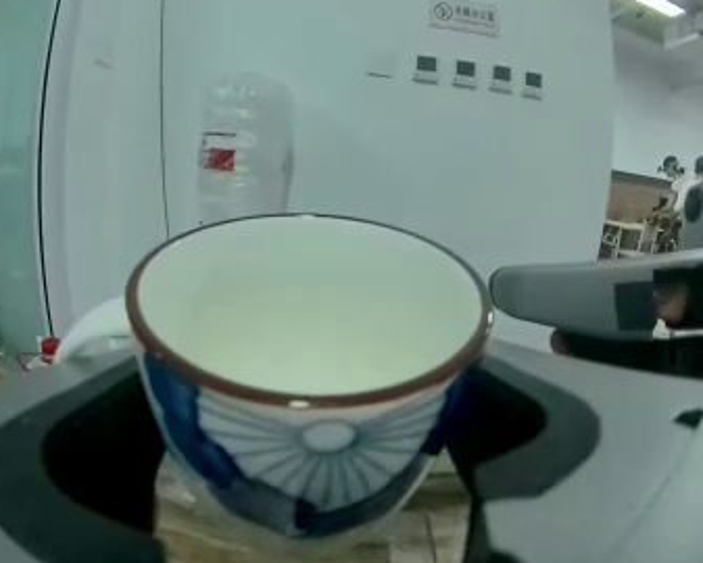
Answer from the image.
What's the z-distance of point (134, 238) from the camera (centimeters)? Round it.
99 centimeters.
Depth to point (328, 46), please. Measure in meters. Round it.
0.82 meters.
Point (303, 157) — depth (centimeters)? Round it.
95 centimeters.
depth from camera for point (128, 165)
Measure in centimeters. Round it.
89 centimeters.
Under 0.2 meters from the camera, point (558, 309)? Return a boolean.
True
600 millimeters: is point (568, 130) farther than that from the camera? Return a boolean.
True
